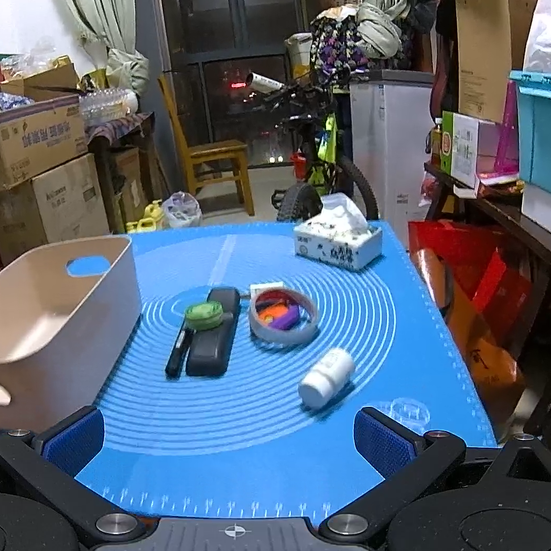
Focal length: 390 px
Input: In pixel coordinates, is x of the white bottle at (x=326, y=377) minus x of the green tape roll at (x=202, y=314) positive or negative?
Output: positive
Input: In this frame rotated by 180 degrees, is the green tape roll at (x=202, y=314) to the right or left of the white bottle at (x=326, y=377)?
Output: right
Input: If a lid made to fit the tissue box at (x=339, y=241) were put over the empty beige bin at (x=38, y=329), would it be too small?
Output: yes
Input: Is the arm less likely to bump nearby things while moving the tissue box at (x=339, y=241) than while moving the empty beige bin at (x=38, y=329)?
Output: yes
